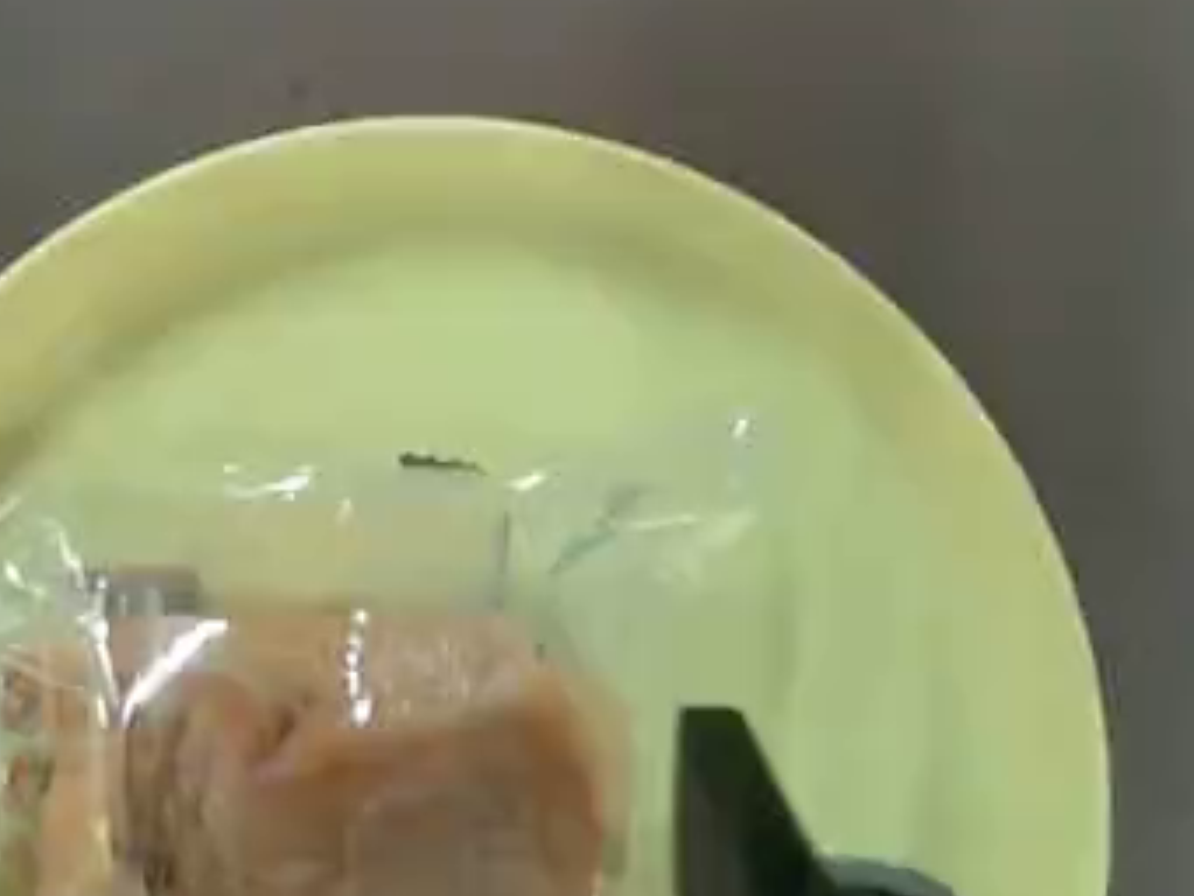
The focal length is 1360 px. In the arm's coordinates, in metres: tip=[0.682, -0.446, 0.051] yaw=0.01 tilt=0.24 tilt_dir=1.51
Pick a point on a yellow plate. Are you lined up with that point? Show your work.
Yellow plate: pixel (411, 281)
Where the gripper would land: (326, 739)
Error right in the image ≈ 0.010 m
Error up in the image ≈ 0.058 m
Image right, in the arm's axes = (cos(yaw), sin(yaw)) = (cos(0.01), sin(0.01)) = (1.000, 0.010)
Image up, in the arm's axes = (-sin(yaw), cos(yaw)) = (-0.010, 1.000)
Move = error right · image right + error up · image up = 0.010 · (1.000, 0.010) + 0.058 · (-0.010, 1.000) = (0.009, 0.058) m
New position = tip + move = (0.682, -0.446) + (0.009, 0.058) = (0.691, -0.388) m
Distance to move = √(0.009² + 0.058²) = 0.059 m
Lined up (within 0.02 m)? 0.059 ≥ 0.02, so no
